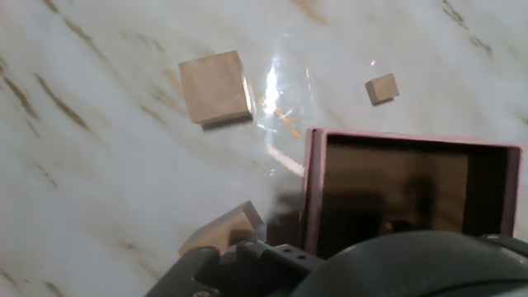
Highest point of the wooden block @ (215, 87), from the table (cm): 5
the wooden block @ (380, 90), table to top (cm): 2
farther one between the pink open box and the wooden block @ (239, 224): pink open box
